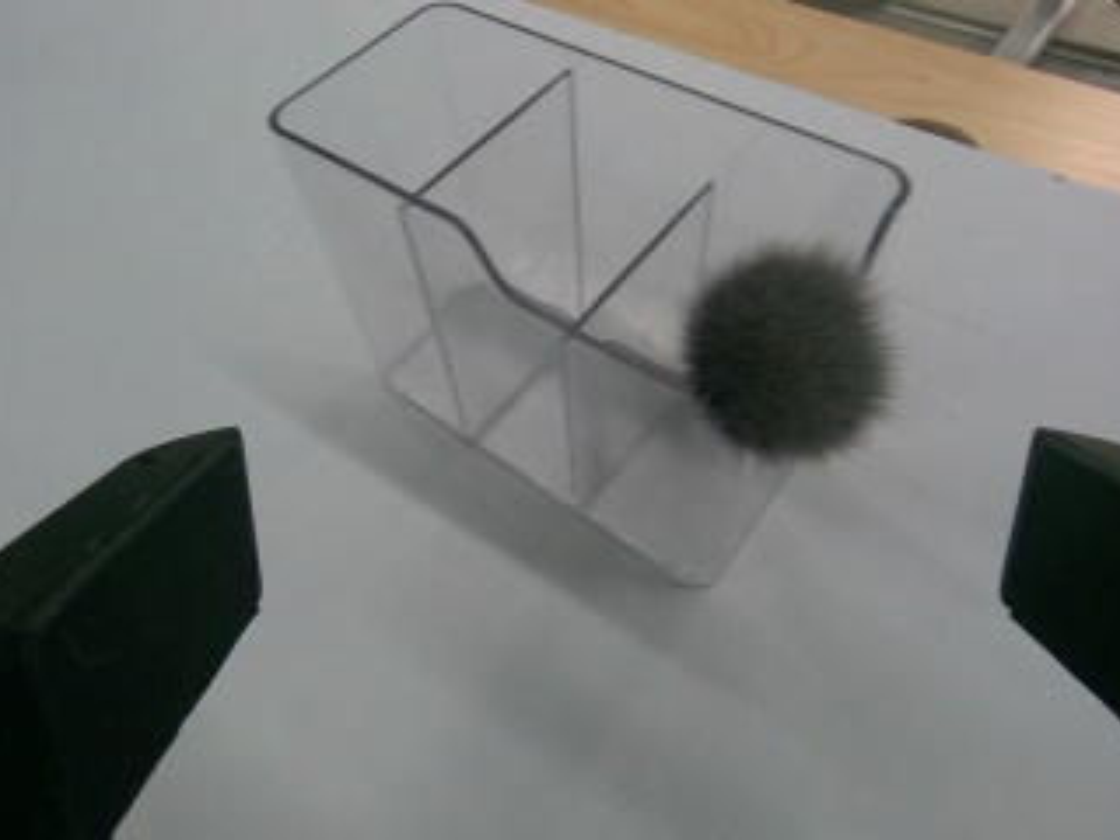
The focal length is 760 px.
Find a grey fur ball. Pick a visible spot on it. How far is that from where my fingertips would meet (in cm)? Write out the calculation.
Where the fingertips would meet: at (615, 463), depth ~ 11.2 cm
Grey fur ball: at (785, 334), depth ~ 9.2 cm
Ahead = object depth - fingertip depth = 9.2 - 11.2 = -2.0 cm
Right of the fingertips ~ 1.9 cm
Down from the fingertips ~ -1.7 cm
Total distance = sqrt(ahead**2 + right**2 + down**2) = sqrt((-2.0)**2 + 1.9**2 + (-1.7)**2) = 3.2 cm
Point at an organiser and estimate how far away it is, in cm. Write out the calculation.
Position in the image: (533, 183)
Opposite edges: (469, 440), (626, 69)
Size in the image = sqrt((626 - 469)**2 + (440 - 69)**2) = 403 px
Actual size ~ 11.1 cm
Depth = focal length * actual size / size in the image = 760 * 11.1 / 403 = 20.9 cm
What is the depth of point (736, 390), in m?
0.093
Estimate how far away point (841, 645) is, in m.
0.198
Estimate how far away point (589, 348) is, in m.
0.148
